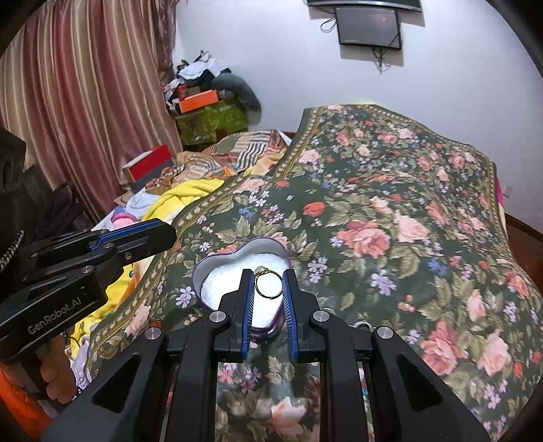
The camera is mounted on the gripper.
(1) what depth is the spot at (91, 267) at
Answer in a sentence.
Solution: The spot at (91, 267) has a depth from the camera of 70 millimetres.
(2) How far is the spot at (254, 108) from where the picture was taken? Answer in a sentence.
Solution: The spot at (254, 108) has a depth from the camera of 1545 millimetres.
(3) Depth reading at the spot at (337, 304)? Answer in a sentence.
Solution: From where the picture was taken, the spot at (337, 304) is about 189 millimetres away.
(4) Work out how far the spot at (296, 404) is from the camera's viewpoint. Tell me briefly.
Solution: The camera depth at the spot at (296, 404) is 125 millimetres.
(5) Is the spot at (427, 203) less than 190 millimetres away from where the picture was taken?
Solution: no
